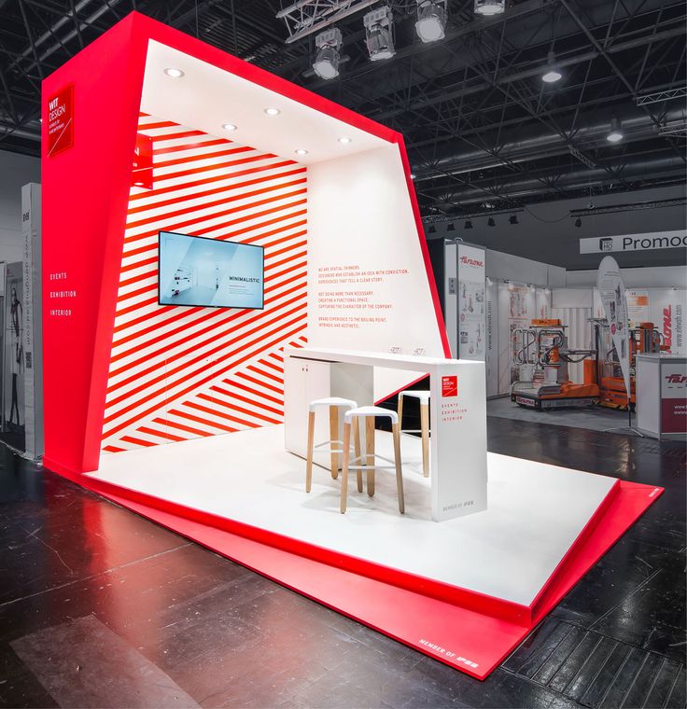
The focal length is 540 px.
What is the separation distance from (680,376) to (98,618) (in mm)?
6606

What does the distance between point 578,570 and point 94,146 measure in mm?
4230

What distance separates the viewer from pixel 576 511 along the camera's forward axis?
360 centimetres

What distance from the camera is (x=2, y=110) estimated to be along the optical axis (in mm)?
8328

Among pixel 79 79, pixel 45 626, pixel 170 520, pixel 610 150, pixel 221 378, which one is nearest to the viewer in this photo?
pixel 45 626

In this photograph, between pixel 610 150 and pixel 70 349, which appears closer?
pixel 70 349

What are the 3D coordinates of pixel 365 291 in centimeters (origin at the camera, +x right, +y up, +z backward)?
(24, 70, -597)

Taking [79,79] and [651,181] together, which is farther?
[651,181]

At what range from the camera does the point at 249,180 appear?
6.00 metres

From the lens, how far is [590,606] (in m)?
2.52

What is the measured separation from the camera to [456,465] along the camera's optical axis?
11.1 ft

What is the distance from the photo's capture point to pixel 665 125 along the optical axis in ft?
27.2

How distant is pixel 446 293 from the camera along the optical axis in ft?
28.5

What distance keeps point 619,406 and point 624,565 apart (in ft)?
22.1

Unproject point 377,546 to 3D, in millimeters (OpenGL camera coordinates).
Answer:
(185, -1043, -2941)

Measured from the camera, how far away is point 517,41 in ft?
24.3

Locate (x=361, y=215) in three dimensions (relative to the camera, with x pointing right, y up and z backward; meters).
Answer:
(0.20, 1.53, -5.95)

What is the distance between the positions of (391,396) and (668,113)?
21.2 feet

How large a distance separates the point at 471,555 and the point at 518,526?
1.90 ft

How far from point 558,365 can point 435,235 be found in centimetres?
822

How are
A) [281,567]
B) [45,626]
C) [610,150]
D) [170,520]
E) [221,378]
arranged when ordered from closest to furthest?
[45,626] → [281,567] → [170,520] → [221,378] → [610,150]

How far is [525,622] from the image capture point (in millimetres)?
2316
